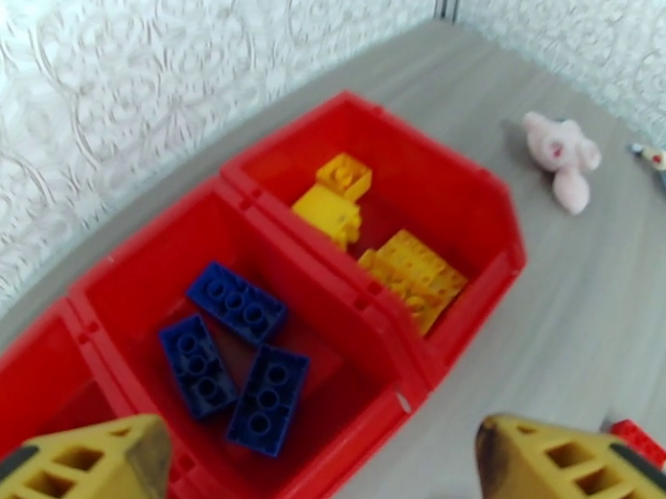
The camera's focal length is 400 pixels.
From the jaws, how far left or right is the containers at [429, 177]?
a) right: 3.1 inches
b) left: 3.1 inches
a)
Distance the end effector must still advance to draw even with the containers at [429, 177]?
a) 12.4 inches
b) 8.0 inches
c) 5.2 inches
b)
